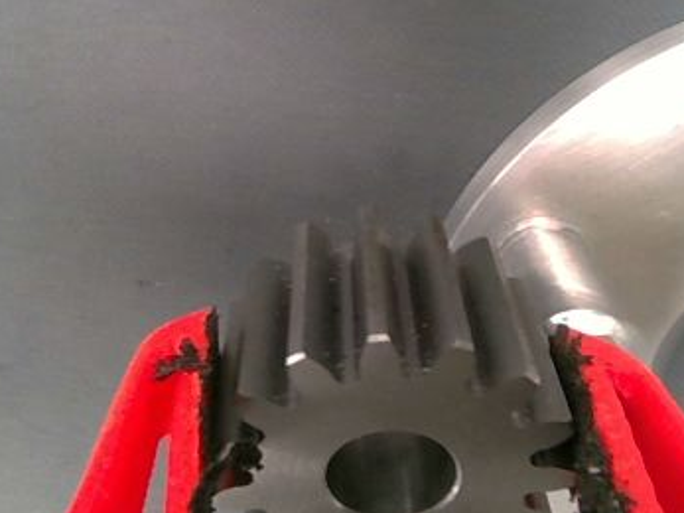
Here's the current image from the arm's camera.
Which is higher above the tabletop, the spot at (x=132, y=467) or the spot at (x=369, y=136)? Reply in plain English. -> It's the spot at (x=132, y=467).
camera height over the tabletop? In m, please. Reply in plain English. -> The camera is at 0.123 m.
